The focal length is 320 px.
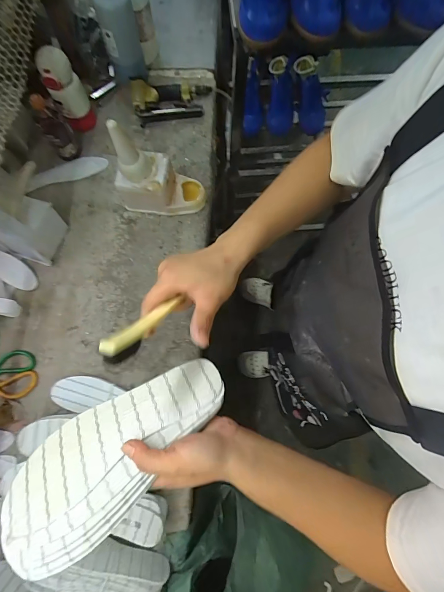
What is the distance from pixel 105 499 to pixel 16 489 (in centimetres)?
10.9

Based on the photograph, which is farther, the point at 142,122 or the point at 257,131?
the point at 257,131

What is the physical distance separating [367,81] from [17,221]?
1155 mm

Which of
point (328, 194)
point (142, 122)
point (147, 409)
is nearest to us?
point (147, 409)

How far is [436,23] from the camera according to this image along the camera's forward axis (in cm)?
59.0

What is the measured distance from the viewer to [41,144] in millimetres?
781

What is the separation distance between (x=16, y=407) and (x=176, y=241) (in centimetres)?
52.1

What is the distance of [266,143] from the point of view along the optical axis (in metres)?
1.081

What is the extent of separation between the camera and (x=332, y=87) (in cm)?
100.4

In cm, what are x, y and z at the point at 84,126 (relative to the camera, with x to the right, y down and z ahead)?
(-36.7, -45.3, 83.6)

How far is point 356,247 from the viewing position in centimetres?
30.4

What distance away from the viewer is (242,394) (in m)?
1.354

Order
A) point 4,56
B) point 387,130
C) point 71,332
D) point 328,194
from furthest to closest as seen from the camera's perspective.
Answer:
1. point 71,332
2. point 4,56
3. point 328,194
4. point 387,130

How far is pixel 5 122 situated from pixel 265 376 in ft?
3.773

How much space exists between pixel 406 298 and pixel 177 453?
0.817 ft

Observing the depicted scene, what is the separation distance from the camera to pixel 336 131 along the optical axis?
1.204 ft

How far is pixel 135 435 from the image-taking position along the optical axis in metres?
0.335

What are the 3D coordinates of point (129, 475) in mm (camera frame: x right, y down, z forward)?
(-91, 176, 314)

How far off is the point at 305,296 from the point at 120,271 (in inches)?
20.40

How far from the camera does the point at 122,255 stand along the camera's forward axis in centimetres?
79.2

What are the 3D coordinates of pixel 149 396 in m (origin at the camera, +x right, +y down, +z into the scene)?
(-0.081, 0.112, 0.359)

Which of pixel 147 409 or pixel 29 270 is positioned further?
pixel 29 270

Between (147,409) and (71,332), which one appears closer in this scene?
(147,409)
